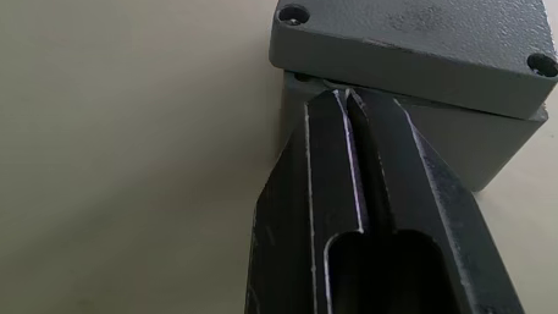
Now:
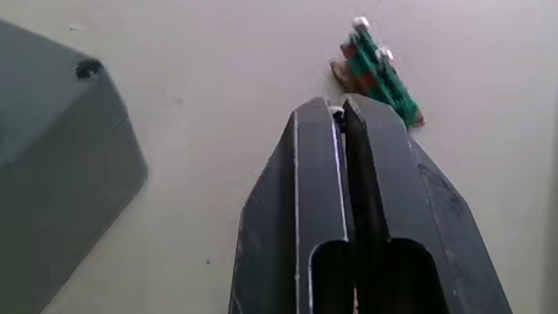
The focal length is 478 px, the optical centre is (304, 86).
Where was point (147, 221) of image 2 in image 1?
[541, 161]
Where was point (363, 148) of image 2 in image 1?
on the gripper
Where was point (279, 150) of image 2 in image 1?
on the gripper
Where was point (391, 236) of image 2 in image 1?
on the gripper
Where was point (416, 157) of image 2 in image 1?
on the gripper
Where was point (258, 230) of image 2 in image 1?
on the gripper
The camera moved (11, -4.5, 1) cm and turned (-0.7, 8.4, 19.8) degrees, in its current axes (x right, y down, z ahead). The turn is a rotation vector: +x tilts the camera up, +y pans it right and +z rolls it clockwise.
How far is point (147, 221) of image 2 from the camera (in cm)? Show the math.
Same point in image 1: (541, 161)
Lens distortion: small
With the camera's turn undone = (541, 161) rotated by (0.7, -8.4, -19.8) degrees = (470, 83)
Disparity in x = 470 − 147 = 323 px
Pixels from centre = 470 − 304 = 166 px
Depth = (focal length × move right − pixels from centre × move ahead) / disparity = (478 × 11 − 166 × 1) / 323 = (5258 − 166) / 323 = 5092 / 323 = 15.8 cm
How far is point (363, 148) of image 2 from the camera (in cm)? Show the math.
Same point in image 1: it moves with the camera, so can't triangulate
Depth ≈ 7.5 cm
